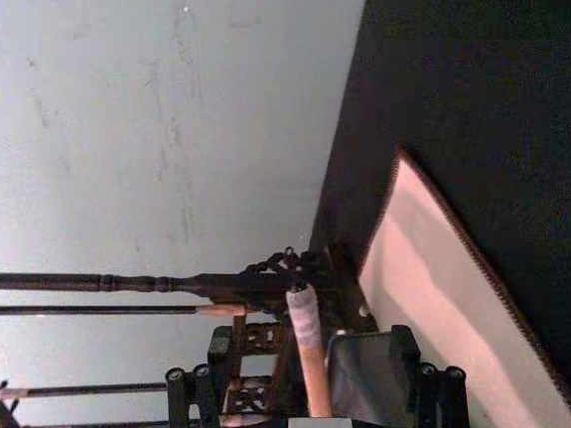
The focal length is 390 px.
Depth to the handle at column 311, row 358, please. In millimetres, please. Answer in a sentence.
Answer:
The distance between the camera and the handle at column 311, row 358 comes out to 211mm.
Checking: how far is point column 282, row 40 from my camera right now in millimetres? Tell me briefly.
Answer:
The camera is separated from point column 282, row 40 by 355mm.
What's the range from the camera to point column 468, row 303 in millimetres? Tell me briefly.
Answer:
Point column 468, row 303 is at a depth of 191mm.
